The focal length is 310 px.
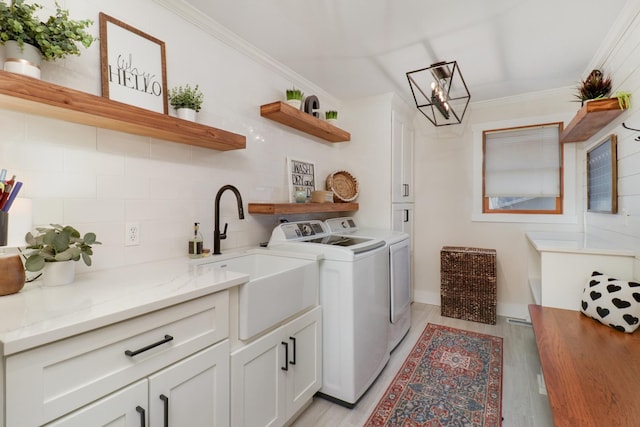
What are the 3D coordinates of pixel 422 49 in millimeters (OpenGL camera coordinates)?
(772, 1236, -2316)

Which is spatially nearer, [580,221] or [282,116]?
[282,116]

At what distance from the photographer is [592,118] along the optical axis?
7.12 ft

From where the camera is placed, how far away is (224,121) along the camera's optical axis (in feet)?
6.83

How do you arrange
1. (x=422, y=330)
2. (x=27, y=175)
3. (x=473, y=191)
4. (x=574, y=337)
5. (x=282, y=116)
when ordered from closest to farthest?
(x=27, y=175) < (x=574, y=337) < (x=282, y=116) < (x=422, y=330) < (x=473, y=191)

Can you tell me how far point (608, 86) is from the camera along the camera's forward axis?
2.14m

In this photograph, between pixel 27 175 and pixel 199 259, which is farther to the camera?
pixel 199 259

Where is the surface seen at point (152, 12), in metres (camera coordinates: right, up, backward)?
(-0.91, 1.10, -1.68)

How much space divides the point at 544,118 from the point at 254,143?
3.02m

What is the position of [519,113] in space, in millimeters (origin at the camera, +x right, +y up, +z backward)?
(2170, 1088, -3344)

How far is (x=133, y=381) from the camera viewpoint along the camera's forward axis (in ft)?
3.22

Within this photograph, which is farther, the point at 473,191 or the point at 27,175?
the point at 473,191

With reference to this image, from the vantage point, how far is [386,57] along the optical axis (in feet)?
8.05

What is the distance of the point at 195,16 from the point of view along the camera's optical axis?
1860 millimetres

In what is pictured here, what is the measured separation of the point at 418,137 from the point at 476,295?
1961 mm

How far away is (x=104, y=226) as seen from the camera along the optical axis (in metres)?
1.49

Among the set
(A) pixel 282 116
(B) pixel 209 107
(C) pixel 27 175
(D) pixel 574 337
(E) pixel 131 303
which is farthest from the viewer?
(A) pixel 282 116

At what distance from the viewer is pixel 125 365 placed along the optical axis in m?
0.96

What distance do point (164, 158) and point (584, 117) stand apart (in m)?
2.77

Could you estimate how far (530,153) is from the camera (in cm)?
332

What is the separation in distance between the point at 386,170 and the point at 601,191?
174 cm

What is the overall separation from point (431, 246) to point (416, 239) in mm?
197

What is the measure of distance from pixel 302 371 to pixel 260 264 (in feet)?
2.38
